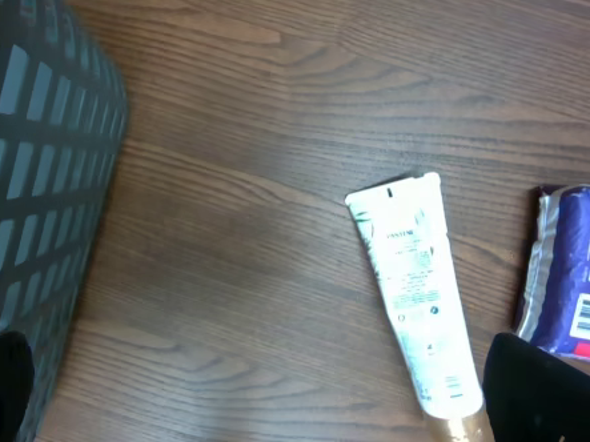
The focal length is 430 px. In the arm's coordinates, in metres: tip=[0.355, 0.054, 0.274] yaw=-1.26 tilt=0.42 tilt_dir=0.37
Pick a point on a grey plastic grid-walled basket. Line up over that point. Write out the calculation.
Grey plastic grid-walled basket: at (4, 175)
Spot straight below the gripper: (258, 231)
Gap right in the image ≈ -0.104 m
Gap up in the image ≈ 0.042 m
Image right, in the arm's axes = (cos(yaw), sin(yaw)) = (cos(-1.26), sin(-1.26)) = (0.306, -0.952)
Image up, in the arm's axes = (-sin(yaw), cos(yaw)) = (0.952, 0.306)
Move = gap right · image right + gap up · image up = -0.104 · (0.306, -0.952) + 0.042 · (0.952, 0.306) = (0.008, 0.112) m
Target = tip + move = (0.355, 0.054) + (0.008, 0.112) = (0.363, 0.166) m
Length of the move = √(0.008² + 0.112²) = 0.112 m
Lined up already (within 0.02 m)? 0.112 ≥ 0.02, so no
